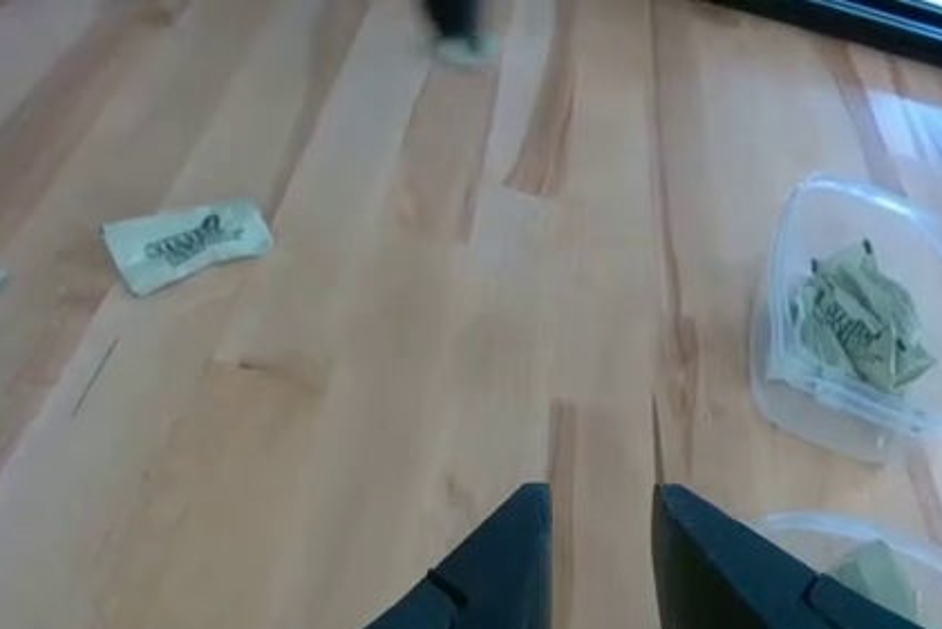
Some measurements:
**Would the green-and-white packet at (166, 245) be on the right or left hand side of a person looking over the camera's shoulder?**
left

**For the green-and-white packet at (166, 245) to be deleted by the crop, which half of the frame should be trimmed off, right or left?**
left

